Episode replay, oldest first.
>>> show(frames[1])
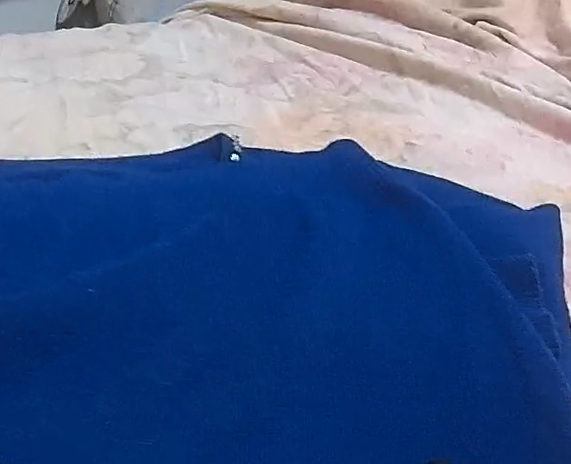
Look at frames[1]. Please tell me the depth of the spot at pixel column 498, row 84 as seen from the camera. about 474 millimetres
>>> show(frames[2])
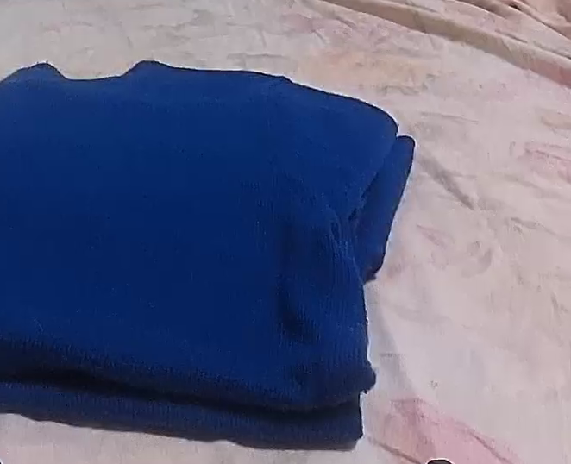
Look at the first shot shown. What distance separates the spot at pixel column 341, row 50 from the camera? about 563 millimetres
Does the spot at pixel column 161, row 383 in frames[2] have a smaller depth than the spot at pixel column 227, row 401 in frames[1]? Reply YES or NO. YES
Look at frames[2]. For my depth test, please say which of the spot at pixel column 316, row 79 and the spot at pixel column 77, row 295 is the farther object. the spot at pixel column 316, row 79
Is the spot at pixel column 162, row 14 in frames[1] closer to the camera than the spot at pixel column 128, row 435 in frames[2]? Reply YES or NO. NO
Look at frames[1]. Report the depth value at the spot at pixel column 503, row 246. about 291 millimetres
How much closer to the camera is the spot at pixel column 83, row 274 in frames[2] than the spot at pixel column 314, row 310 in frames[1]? 38 millimetres
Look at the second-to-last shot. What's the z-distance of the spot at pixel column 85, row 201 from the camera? about 320 millimetres
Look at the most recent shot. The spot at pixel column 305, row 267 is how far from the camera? about 214 millimetres
